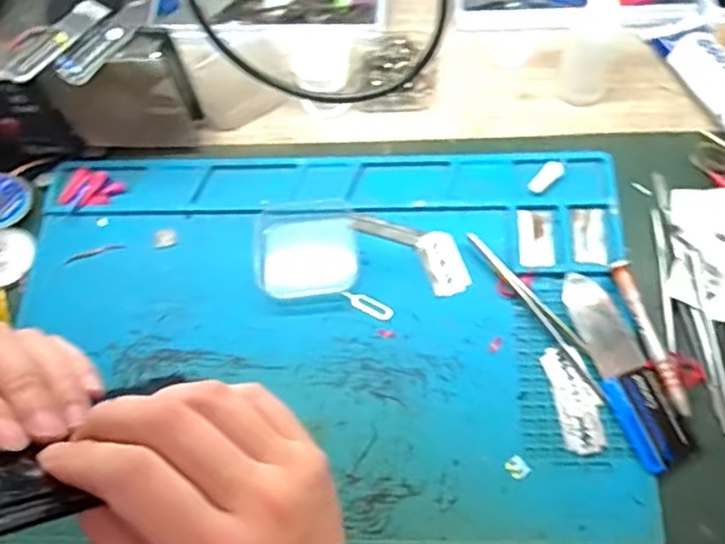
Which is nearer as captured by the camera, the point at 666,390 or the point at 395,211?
the point at 666,390

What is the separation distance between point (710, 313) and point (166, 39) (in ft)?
1.188

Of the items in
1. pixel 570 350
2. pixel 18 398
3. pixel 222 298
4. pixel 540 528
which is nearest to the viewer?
pixel 18 398

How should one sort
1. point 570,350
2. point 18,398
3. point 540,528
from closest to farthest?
point 18,398, point 540,528, point 570,350

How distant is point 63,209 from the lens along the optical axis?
0.451 meters

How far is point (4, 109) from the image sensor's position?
0.421 meters

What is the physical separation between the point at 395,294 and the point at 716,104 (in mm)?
244

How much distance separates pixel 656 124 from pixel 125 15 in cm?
34.4

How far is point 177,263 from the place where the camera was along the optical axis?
43.0cm

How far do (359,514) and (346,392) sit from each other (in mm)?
68

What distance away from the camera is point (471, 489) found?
0.352 m

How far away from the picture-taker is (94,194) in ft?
1.485

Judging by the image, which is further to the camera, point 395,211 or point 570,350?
point 395,211

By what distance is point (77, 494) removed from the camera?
0.770 feet

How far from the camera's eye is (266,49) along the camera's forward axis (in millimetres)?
472

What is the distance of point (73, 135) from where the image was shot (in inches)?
17.92

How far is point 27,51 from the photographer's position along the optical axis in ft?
1.316

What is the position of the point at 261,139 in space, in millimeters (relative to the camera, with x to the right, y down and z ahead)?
(-69, -92, 468)

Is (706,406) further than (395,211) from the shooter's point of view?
No

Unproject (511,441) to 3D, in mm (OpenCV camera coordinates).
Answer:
(84, 95, 362)

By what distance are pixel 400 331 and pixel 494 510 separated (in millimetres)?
114

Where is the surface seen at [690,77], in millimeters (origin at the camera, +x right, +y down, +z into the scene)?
(223, -132, 440)

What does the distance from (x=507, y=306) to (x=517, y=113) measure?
0.149m
